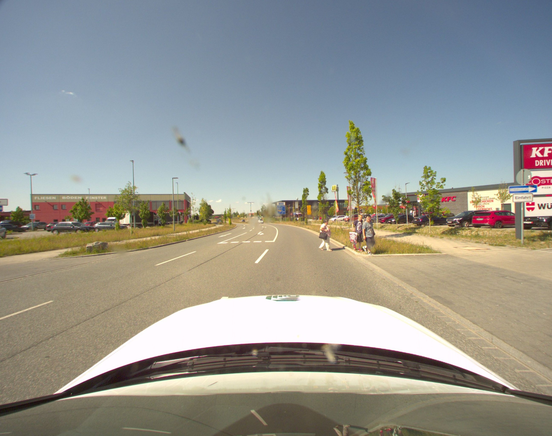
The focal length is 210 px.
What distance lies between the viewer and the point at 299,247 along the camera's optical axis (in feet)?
34.9

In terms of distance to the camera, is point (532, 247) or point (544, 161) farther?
point (544, 161)

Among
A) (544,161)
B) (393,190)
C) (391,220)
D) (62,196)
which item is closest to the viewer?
(544,161)

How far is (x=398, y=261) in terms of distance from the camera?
22.1ft

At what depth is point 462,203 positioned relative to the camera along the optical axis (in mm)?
43251

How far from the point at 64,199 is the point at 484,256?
102m

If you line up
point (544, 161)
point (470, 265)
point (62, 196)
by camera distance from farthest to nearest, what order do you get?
point (62, 196)
point (544, 161)
point (470, 265)

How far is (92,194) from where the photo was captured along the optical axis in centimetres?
7249

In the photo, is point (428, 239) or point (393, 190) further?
point (393, 190)

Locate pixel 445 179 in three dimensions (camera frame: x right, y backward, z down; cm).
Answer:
(1366, -1704, -299)

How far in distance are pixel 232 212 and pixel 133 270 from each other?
46.4m

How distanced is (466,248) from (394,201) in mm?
16809

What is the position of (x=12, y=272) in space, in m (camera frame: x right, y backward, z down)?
(-9.43, -7.29, 1.93)

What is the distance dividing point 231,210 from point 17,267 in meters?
44.7

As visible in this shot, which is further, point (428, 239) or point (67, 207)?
point (67, 207)

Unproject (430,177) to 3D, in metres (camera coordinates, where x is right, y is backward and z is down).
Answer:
(13.37, -18.37, -3.43)

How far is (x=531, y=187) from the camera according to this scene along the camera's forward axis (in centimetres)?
789

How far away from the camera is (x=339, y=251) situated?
363 inches

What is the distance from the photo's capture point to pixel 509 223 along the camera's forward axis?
18081 mm

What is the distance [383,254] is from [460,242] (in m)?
4.96

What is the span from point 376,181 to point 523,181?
1821cm

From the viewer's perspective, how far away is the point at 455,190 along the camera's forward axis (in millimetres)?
44141

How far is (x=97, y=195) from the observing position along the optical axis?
72.8m
